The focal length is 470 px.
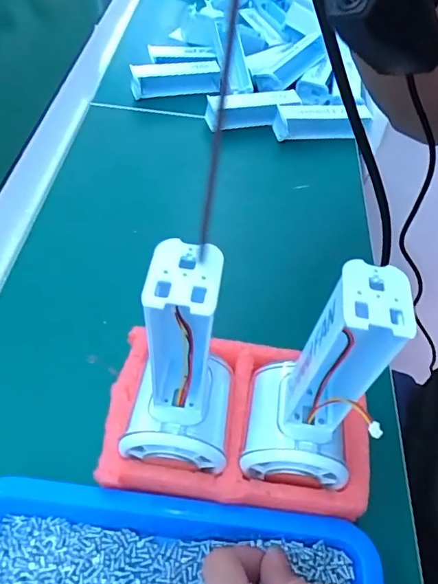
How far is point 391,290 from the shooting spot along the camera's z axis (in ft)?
0.566

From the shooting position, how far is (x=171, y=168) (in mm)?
534

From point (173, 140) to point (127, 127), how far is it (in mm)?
53

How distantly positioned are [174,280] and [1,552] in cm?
18.6

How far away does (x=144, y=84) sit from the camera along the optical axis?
0.534 m

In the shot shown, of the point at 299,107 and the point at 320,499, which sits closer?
the point at 320,499

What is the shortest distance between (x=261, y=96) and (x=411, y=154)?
0.169 m

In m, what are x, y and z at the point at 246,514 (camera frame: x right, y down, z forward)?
(0.014, 0.118, 0.249)

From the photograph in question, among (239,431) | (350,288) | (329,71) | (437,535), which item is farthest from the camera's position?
(329,71)

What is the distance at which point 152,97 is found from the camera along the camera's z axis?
542 millimetres

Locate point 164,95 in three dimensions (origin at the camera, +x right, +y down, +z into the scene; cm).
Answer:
(-6.4, -23.0, 54.9)

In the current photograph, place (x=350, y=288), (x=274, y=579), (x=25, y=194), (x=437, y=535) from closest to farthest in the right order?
1. (x=350, y=288)
2. (x=274, y=579)
3. (x=437, y=535)
4. (x=25, y=194)

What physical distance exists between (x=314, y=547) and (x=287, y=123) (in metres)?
0.397

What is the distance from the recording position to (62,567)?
24.3 centimetres

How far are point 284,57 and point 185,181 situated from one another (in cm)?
18.8

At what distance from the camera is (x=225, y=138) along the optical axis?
524 millimetres

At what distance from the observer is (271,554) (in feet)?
0.779

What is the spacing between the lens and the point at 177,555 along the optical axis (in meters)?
0.253

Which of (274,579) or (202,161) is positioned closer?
(274,579)

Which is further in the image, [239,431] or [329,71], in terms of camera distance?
[329,71]

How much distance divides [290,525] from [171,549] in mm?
66

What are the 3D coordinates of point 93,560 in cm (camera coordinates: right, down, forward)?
(-6.6, 14.2, 24.8)

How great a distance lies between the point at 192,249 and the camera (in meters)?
0.174
